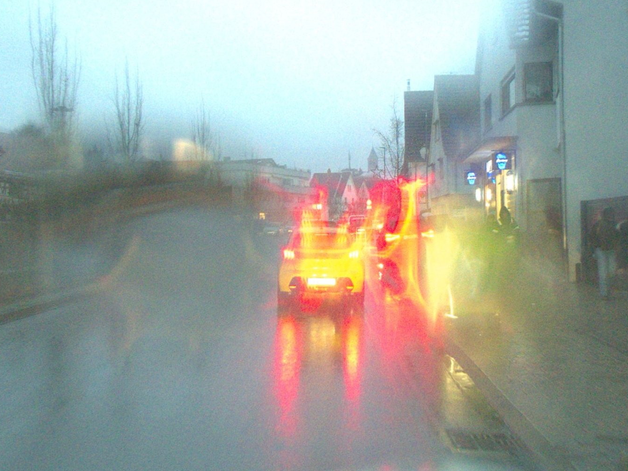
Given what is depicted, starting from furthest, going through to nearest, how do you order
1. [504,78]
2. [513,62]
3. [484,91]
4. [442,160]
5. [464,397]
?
[442,160] → [484,91] → [504,78] → [513,62] → [464,397]

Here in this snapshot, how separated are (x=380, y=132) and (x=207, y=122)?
37.5ft

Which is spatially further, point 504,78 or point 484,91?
point 484,91

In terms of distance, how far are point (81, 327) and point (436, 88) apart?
39116 millimetres

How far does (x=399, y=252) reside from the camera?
25.4 meters

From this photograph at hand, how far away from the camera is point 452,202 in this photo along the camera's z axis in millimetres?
43183

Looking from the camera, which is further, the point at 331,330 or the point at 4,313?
the point at 331,330

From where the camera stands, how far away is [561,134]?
2151 centimetres

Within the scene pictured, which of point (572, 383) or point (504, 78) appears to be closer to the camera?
point (572, 383)

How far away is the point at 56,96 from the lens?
61.0 feet

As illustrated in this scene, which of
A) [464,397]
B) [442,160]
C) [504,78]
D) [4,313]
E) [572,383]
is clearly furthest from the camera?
[442,160]

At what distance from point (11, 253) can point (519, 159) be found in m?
14.7

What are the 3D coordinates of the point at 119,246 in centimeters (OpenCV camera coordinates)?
(-550, 31, 2169)

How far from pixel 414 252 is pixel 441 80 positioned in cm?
2378

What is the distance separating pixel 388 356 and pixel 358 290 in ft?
17.1

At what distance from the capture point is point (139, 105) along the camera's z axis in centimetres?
2489

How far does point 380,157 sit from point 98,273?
15.2 m

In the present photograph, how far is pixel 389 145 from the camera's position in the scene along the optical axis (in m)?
30.8

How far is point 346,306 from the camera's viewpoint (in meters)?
14.0

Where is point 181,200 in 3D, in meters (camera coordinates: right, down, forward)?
(-11.54, -2.92, 66.38)

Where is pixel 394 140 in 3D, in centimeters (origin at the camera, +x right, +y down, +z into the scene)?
(330, -373, 3084)

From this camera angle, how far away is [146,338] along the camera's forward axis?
10.3m

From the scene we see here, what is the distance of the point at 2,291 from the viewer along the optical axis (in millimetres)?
13210
